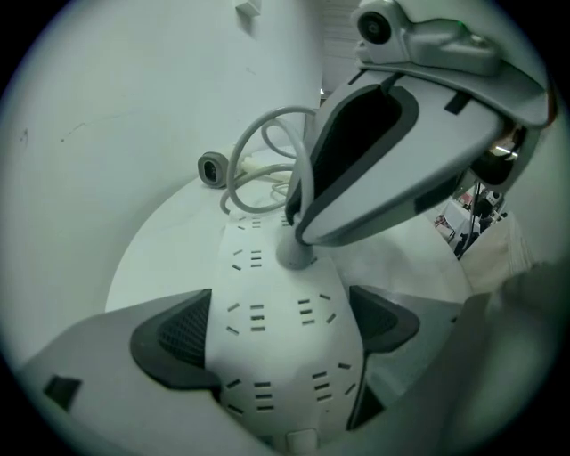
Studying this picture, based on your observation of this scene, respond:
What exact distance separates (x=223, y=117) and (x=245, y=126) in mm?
118

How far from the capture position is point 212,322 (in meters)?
0.07

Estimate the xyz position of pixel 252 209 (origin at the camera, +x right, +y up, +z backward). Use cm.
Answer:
(-3.2, 1.6, -13.0)

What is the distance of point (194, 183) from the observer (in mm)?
270

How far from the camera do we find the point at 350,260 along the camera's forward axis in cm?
13.9

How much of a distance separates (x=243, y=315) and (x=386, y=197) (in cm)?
9.8

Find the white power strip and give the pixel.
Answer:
(276, 356)

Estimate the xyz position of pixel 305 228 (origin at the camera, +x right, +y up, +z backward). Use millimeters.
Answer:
(10, -1, -62)

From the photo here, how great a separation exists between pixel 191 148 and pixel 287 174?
244 millimetres

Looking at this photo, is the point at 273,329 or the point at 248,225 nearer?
the point at 273,329

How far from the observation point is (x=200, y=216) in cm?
18.4

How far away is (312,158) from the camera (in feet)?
0.24

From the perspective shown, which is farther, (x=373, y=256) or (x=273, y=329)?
(x=373, y=256)

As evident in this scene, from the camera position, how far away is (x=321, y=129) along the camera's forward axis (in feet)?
0.23

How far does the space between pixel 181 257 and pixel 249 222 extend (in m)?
0.09

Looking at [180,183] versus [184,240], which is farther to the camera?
[180,183]

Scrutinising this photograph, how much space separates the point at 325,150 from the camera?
2.82 inches

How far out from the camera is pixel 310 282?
9.5 cm
